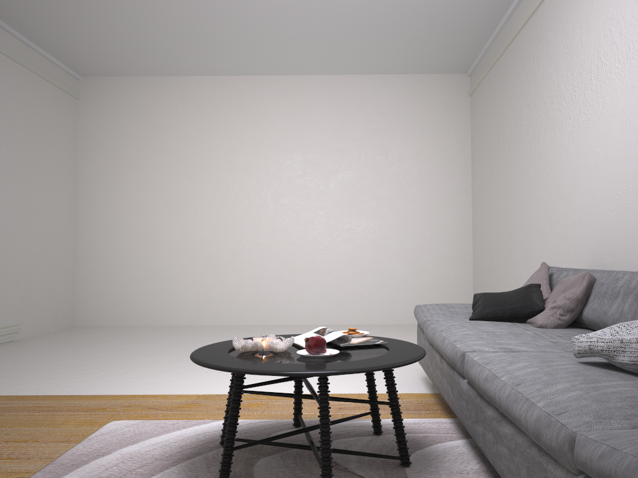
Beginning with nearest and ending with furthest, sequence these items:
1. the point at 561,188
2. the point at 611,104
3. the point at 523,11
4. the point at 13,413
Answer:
the point at 13,413 < the point at 611,104 < the point at 561,188 < the point at 523,11

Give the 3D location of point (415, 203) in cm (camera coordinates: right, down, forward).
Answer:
(96, -46, 706)

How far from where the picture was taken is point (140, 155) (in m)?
7.10

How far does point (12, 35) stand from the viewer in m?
5.73

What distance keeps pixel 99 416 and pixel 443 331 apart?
1.84 meters

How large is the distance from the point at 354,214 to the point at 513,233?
2.29 m

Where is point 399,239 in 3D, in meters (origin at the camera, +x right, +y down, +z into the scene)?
(0.74, 0.00, 7.05)

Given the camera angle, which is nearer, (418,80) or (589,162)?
(589,162)

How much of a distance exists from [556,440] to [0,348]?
5451mm

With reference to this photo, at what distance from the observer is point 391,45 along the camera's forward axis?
243 inches

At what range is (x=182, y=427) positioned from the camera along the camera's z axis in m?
2.62

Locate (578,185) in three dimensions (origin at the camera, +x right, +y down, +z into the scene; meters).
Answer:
(1.66, -0.38, 3.86)

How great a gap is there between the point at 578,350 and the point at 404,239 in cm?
523

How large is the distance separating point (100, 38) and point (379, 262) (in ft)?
13.4

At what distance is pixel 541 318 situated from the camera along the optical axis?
285 centimetres

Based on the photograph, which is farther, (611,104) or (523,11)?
(523,11)

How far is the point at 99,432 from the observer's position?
257 cm

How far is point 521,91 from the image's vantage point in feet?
16.7

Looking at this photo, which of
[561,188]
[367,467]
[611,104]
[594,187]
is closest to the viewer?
[367,467]

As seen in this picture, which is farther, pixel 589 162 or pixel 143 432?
pixel 589 162

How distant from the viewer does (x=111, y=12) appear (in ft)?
17.4

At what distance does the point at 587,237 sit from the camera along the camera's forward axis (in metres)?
3.72

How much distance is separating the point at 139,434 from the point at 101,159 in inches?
213
